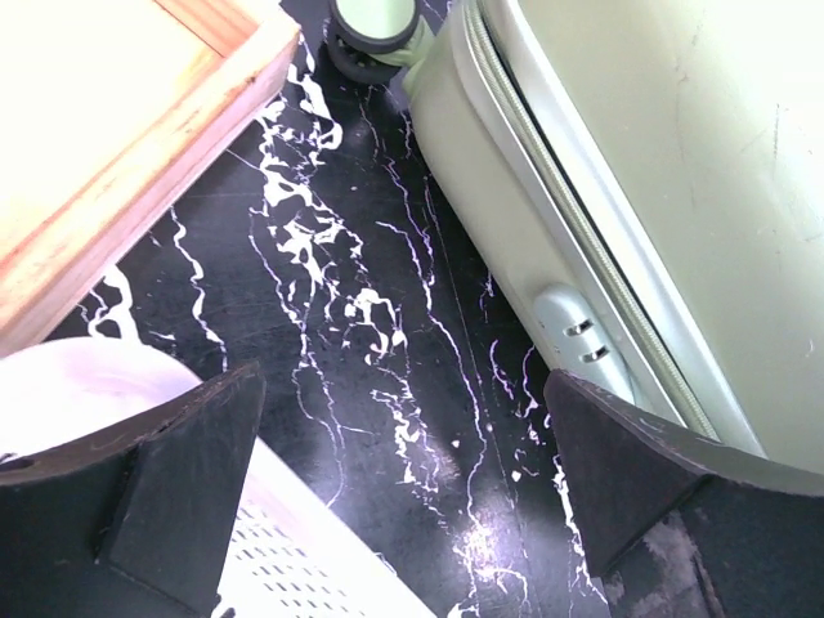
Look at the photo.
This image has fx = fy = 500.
(1) Which one's nearer to the gripper jaws — the luggage or the wooden tray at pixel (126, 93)?
Solution: The luggage
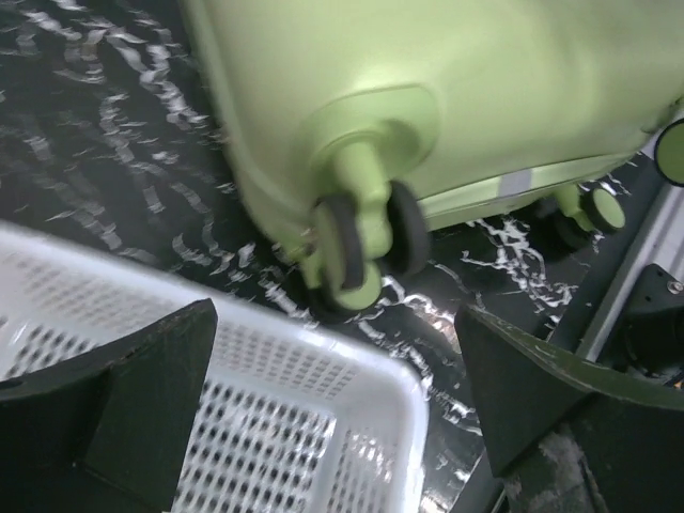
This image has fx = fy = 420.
(2) Which one's nearer to the gripper jaws — the luggage at pixel (388, 122) or the caster wheel at pixel (407, 257)?
Solution: The caster wheel
